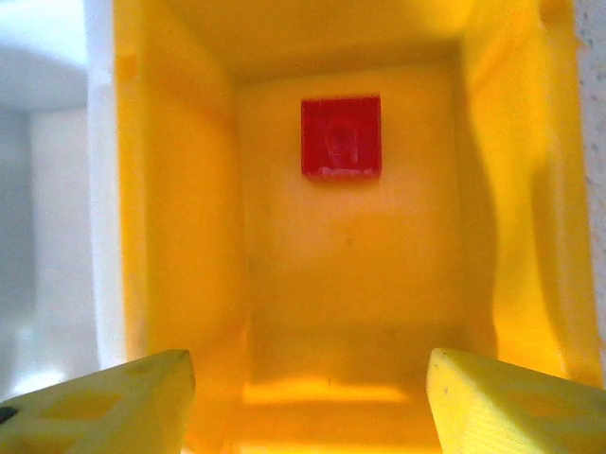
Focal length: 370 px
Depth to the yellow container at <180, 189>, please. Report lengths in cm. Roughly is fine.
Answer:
12
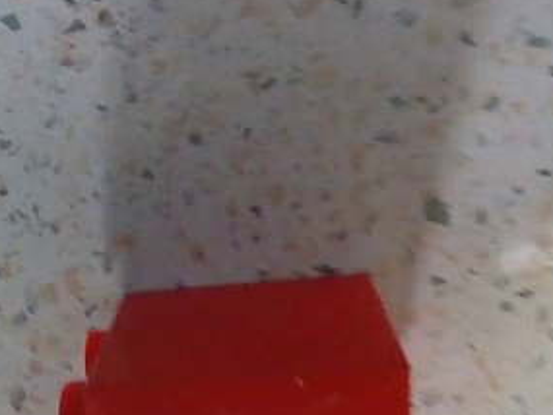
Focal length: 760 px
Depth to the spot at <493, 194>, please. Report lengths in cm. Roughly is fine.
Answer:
11
